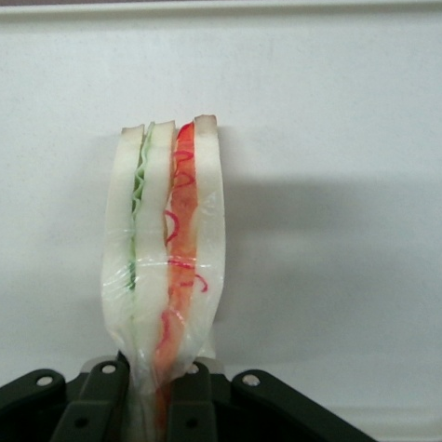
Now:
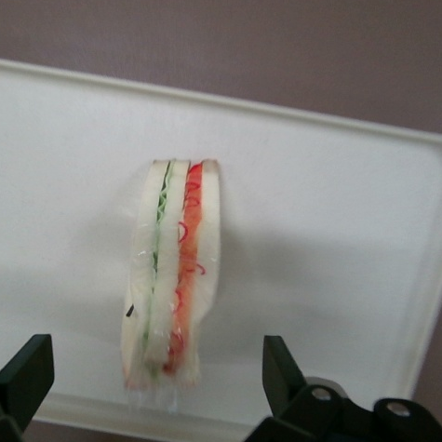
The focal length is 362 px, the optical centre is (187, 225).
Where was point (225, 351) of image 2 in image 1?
[262, 328]
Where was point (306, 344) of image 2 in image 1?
[361, 304]
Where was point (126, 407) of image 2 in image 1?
hidden
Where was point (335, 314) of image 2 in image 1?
[393, 262]
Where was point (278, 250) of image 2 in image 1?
[309, 194]
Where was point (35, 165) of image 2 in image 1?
out of view
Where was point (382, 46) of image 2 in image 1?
out of view
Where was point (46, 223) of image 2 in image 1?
[17, 213]
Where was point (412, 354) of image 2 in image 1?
out of view
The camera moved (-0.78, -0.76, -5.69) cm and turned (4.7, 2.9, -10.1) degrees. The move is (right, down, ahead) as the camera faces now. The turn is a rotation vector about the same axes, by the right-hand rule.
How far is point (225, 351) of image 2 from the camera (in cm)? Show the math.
In image 1: (262, 328)
Lens distortion: small
Corrected for the turn = (262, 328) rotated by (-4.7, -2.9, 10.1) degrees = (223, 370)
Parallax in y = 370 − 351 = 19 px
Pixels from centre = 370 − 225 = 145 px
Depth = (focal length × move down − pixels from centre × move ahead) / parallax = (362 × (-0.76) − 145 × (-5.69)) / 19 = (-275.12 − (-825.05)) / 19 = 549.93 / 19 = 28.9 cm
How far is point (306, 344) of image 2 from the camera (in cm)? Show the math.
In image 1: (361, 304)
Lens distortion: small
Corrected for the turn = (361, 304) rotated by (-4.7, -2.9, 10.1) degrees = (324, 362)
Parallax in x = 324 − 306 = 18 px
Pixels from centre = 324 − 187 = 137 px
Depth = (focal length × move right − pixels from centre × move ahead) / parallax = (362 × (-0.78) − 137 × (-5.69)) / 18 = (-282.36 − (-779.53)) / 18 = 497.17 / 18 = 27.6 cm
